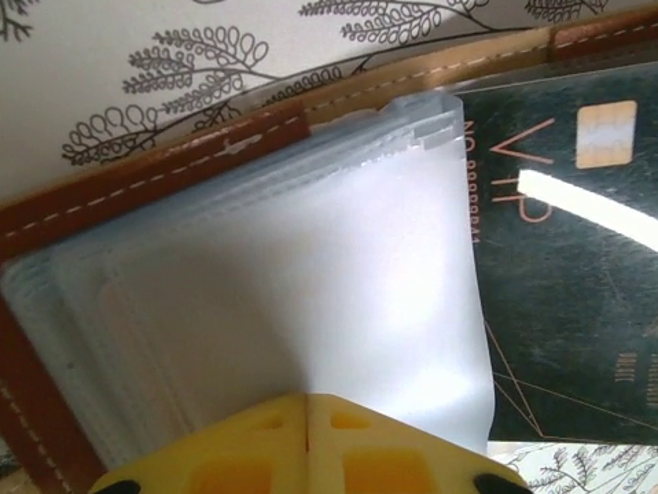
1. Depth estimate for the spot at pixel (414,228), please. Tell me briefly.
8.6 centimetres, roughly.
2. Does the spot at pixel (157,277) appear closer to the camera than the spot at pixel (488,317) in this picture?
Yes
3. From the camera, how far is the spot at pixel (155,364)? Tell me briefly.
About 7.9 centimetres from the camera.
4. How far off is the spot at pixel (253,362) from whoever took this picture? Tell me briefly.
The depth is 8.5 centimetres.
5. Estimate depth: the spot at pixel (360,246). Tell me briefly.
8.3 centimetres.
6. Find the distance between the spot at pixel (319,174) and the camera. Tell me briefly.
Estimated at 7.6 centimetres.
